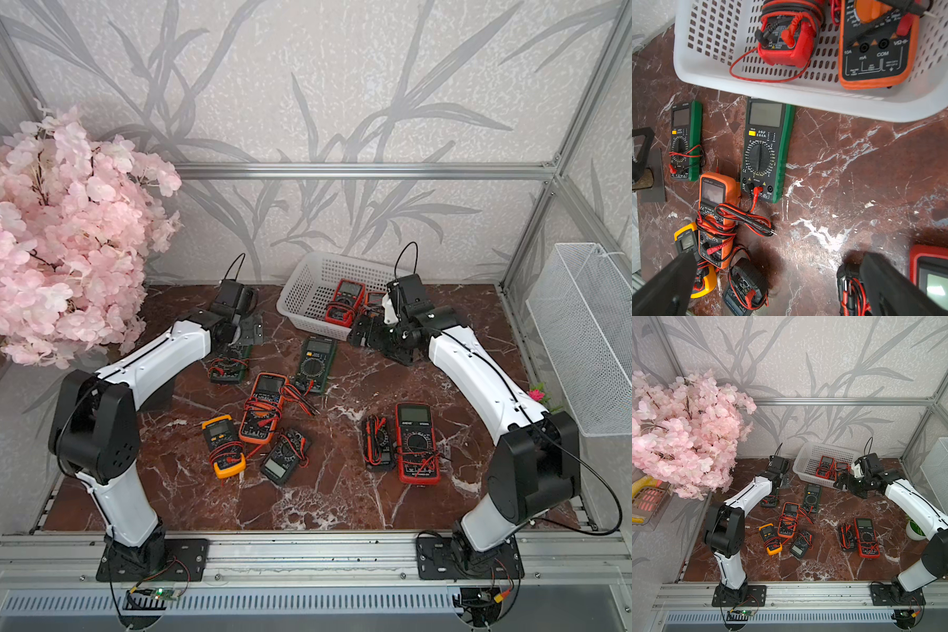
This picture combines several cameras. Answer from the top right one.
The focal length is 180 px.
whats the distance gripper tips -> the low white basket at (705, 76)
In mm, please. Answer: 238
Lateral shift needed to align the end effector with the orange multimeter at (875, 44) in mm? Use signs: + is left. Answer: -106
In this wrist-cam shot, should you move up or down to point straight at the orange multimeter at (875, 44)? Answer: up
